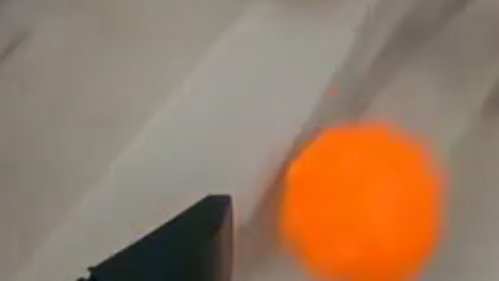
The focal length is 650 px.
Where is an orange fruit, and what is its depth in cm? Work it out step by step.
Pixel: (361, 205)
Endpoints: (284, 200), (441, 216)
Span in pixels = √((441 − 284)² + (216 − 200)²) = 158 px
True span ≈ 4.8 cm
Depth = focal length × true span / span in pixels = 650 × 4.8 / 158 = 19.7 cm
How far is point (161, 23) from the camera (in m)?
0.209
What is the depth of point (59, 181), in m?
0.193
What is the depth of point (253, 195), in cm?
21.1
